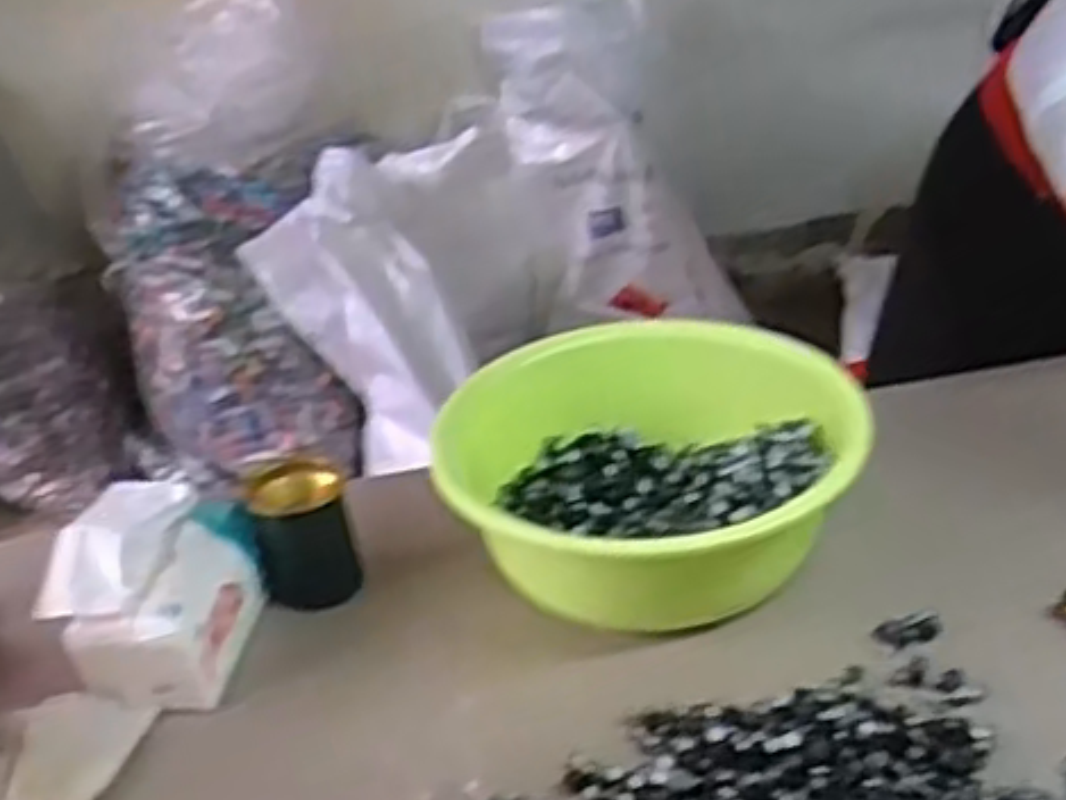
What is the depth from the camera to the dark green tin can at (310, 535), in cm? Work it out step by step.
Edges: (286, 458), (321, 610)
Actual size across the line of sight ~ 12.4 cm
Apparent size = sqrt((321 - 286)**2 + (610 - 458)**2) = 156 px
Focal length ~ 1280 px
Distance = focal length * actual size / apparent size = 1280 * 12.4 / 156 = 101.7 cm
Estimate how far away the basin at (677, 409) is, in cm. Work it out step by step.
Edges: (429, 460), (868, 460)
Actual size across the line of sight ~ 35.1 cm
Apparent size = 868 - 429 = 439 px
Distance = focal length * actual size / apparent size = 1280 * 35.1 / 439 = 102.3 cm
